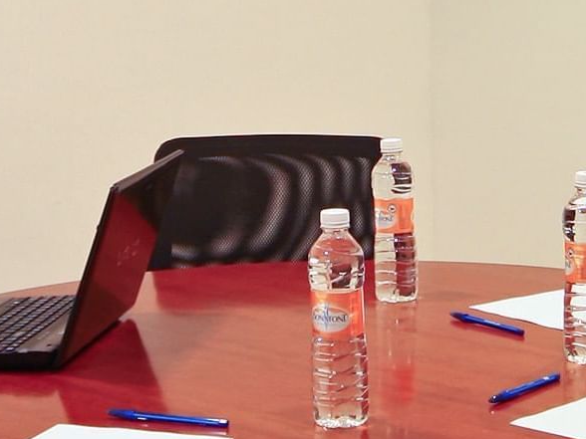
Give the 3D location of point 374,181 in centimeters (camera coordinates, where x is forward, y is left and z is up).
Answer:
(236, -17, 8)

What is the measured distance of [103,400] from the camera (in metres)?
1.40

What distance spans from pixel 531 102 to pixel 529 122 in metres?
0.07

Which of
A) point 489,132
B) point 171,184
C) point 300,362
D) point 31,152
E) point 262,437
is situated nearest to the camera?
point 262,437

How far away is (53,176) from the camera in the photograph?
3.24 m

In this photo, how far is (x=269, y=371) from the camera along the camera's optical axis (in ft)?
4.94

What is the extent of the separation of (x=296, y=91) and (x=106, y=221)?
2.38 m

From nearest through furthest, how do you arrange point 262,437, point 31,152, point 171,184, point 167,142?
point 262,437 < point 171,184 < point 167,142 < point 31,152

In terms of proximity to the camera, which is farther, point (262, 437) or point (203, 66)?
point (203, 66)

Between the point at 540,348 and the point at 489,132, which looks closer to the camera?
the point at 540,348

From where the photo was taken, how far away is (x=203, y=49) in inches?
140

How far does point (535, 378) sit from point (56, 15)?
2.16 meters

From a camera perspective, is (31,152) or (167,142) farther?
(31,152)

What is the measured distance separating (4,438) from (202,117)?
7.75 feet

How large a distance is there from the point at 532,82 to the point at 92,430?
9.34 ft

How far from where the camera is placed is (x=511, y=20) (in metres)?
3.89

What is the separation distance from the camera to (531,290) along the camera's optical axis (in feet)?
6.43

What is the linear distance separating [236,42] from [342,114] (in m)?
0.51

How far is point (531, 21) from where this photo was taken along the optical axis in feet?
12.5

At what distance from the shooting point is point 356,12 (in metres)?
3.95

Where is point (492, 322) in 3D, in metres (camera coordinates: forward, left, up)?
(1.71, -0.30, -0.15)

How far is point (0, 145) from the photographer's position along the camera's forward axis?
312 cm

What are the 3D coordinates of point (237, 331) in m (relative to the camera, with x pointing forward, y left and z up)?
(1.73, 0.08, -0.17)
